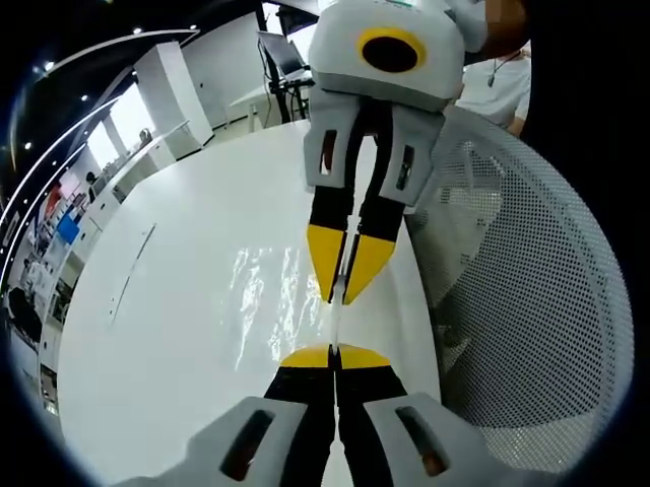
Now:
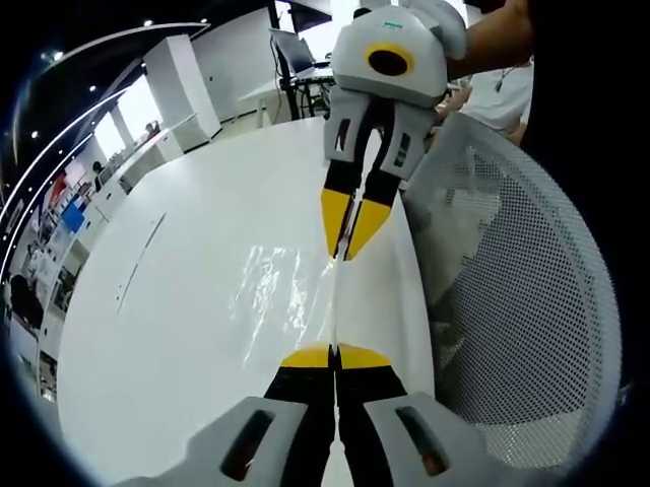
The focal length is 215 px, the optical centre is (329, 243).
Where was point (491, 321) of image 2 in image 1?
[495, 321]
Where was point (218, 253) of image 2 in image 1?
[210, 261]
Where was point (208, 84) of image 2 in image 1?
[199, 91]
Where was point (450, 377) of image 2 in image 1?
[455, 381]
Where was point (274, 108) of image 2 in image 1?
[265, 112]
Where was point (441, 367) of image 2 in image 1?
[444, 368]
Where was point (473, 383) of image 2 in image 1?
[479, 385]
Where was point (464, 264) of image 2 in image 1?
[464, 263]
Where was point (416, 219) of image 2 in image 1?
[413, 219]
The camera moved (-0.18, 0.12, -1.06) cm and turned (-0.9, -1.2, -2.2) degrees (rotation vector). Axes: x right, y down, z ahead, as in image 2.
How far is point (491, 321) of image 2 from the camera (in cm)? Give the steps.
Match in image 1: (495, 321)
Lens distortion: too large to triangulate
Depth: about 15.8 cm
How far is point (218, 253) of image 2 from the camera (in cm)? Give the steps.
Match in image 1: (210, 261)
Lens distortion: too large to triangulate
Depth: about 32.8 cm
